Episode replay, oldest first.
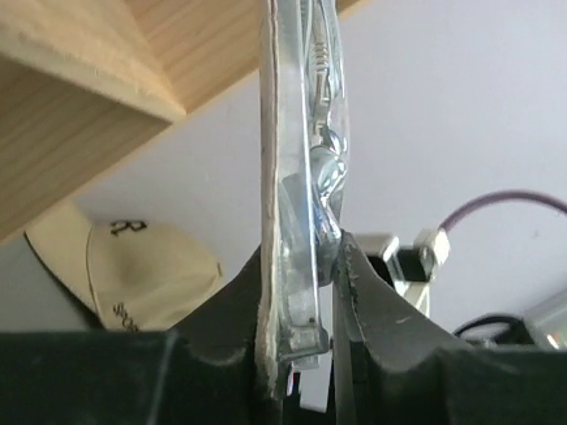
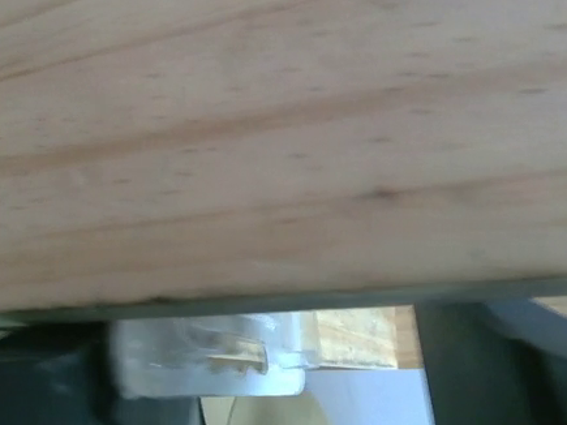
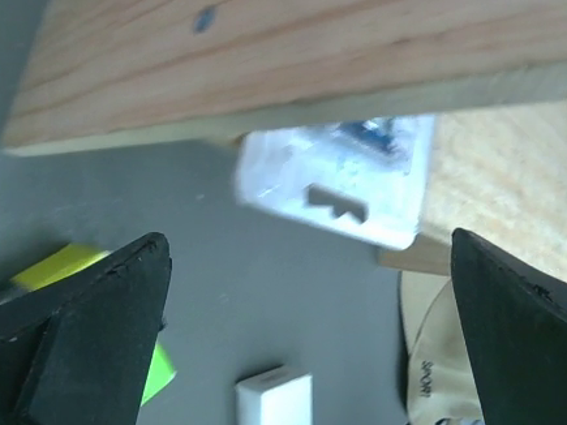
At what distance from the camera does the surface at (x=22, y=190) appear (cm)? 32.1 centimeters
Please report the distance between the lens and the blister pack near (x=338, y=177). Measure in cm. 19.3 centimeters
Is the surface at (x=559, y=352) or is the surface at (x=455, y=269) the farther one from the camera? the surface at (x=455, y=269)
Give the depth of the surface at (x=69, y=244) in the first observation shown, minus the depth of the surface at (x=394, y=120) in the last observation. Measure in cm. 32.6 centimeters
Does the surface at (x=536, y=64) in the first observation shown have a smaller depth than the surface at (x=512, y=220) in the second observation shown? no
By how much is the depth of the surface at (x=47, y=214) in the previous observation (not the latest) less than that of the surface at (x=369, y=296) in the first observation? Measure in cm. 2.2 centimeters
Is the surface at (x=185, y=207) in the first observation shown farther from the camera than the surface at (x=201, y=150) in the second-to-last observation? yes
